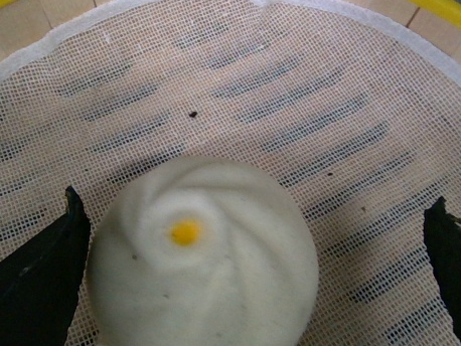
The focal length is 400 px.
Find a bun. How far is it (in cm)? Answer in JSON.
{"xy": [202, 277], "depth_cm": 8.3}
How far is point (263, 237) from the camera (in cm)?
9.0
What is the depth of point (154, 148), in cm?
13.7
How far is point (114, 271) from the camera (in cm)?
9.0
